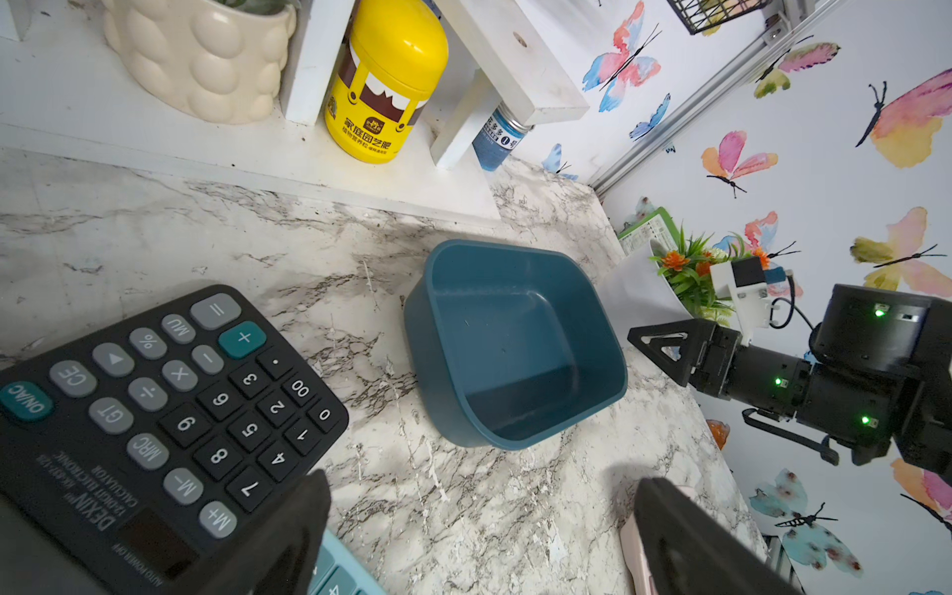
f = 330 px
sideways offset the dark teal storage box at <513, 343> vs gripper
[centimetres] Right by 3.7 cm
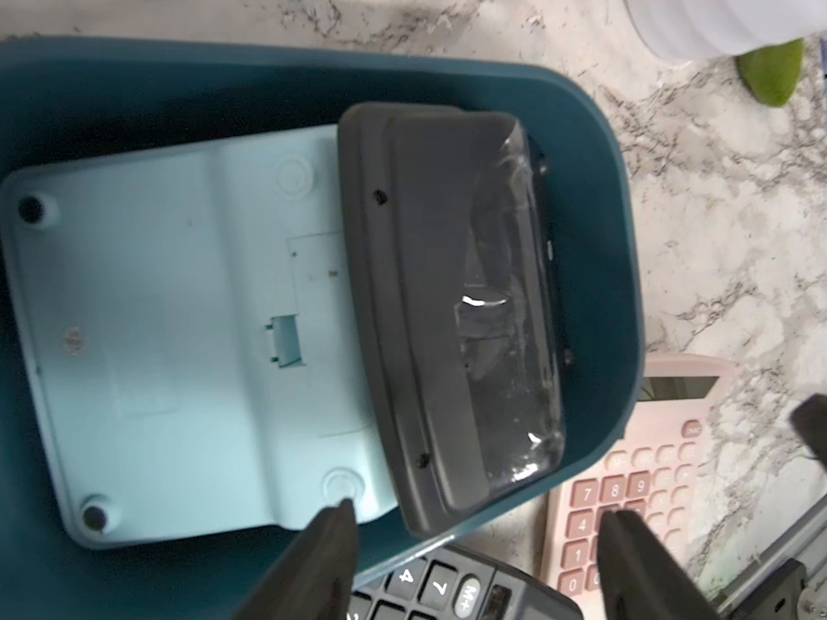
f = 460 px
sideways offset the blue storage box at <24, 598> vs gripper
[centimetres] Left by 12.1 cm
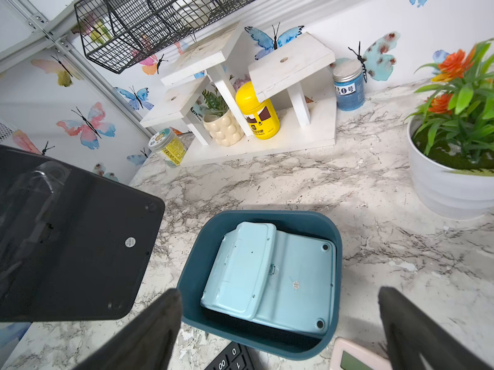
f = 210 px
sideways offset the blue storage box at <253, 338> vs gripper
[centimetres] Left by 2.8 cm
